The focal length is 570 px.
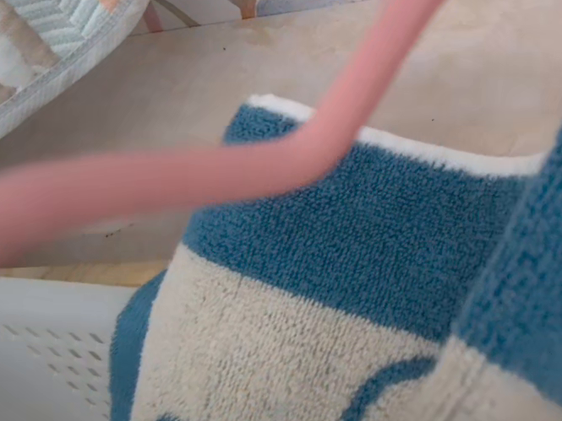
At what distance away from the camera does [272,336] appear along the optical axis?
0.137m

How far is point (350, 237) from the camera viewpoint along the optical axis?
136 mm

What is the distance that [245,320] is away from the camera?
14.1 centimetres

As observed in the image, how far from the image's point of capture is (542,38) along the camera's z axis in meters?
0.342

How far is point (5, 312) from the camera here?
0.264m

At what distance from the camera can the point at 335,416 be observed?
12.6cm

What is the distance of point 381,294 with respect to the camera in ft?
0.422

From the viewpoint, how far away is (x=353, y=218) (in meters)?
0.136

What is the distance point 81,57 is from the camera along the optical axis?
0.306m
